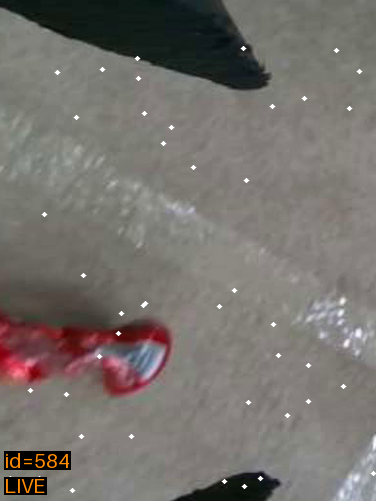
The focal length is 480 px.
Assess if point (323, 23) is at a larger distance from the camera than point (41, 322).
yep
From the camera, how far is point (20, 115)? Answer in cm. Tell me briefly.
Its depth is about 32.2 centimeters.
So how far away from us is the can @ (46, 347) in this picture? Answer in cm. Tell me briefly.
That's 29.1 centimeters.
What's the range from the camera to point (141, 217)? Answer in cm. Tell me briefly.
Approximately 35.0 centimeters.
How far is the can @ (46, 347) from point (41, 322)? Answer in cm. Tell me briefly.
The distance is about 4.2 centimeters.
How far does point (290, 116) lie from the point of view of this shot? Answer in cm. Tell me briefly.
Approximately 38.5 centimeters.
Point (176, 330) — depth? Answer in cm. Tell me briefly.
Roughly 35.7 centimeters.
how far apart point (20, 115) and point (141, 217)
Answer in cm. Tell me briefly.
About 9.1 centimeters apart.
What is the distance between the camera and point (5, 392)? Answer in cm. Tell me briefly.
I'd say 32.3 centimeters.
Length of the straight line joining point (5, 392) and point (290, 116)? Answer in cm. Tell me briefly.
Around 26.0 centimeters.
